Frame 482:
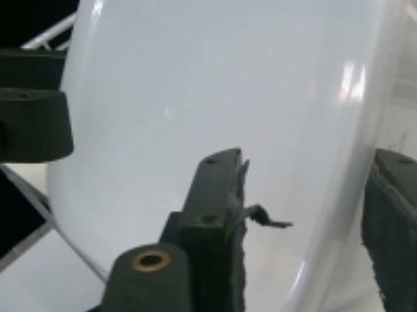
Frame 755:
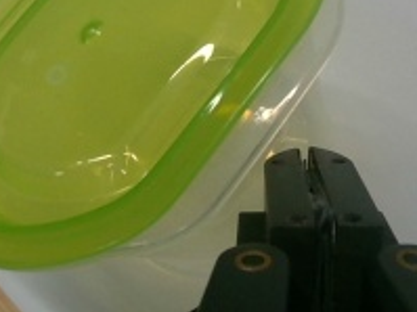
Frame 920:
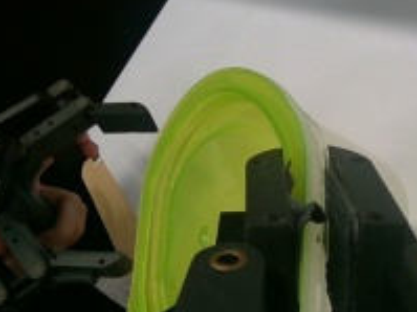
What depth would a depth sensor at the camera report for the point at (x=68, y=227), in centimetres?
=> around 33.1 centimetres
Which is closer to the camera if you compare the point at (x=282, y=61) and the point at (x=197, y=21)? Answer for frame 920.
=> the point at (x=282, y=61)
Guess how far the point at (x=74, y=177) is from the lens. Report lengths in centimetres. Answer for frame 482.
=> around 20.6 centimetres
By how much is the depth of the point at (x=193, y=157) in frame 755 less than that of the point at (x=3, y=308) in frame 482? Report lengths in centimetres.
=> 35.2 centimetres
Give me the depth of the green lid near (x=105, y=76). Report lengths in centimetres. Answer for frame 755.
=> around 18.9 centimetres
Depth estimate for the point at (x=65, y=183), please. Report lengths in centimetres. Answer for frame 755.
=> around 17.6 centimetres
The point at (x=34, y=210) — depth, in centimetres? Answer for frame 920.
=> around 31.2 centimetres
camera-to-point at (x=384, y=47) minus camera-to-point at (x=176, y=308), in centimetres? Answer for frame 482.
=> around 4.6 centimetres
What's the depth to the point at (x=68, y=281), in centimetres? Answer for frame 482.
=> around 49.8 centimetres
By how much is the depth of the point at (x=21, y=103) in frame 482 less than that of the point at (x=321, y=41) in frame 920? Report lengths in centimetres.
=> 12.8 centimetres
